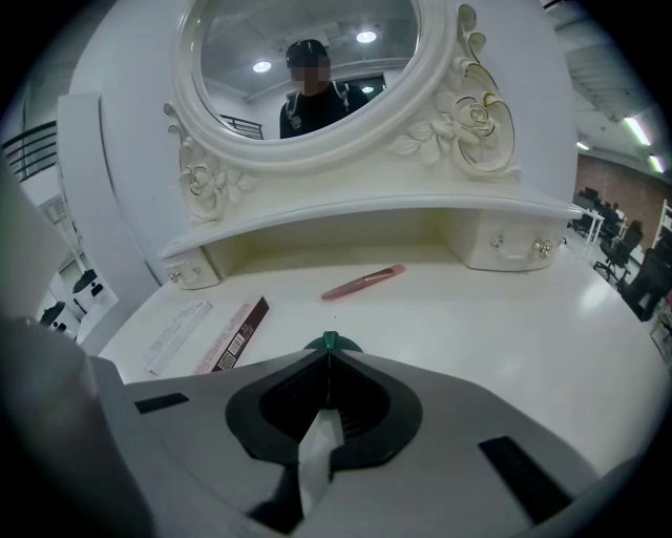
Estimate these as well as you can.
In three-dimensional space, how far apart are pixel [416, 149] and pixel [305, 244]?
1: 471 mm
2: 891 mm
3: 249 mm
3
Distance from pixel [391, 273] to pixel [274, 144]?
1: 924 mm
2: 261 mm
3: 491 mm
2
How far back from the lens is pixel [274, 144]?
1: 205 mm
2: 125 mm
1
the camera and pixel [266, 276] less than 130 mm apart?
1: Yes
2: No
2
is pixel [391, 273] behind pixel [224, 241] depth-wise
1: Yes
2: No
2
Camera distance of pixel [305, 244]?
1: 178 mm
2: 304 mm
2
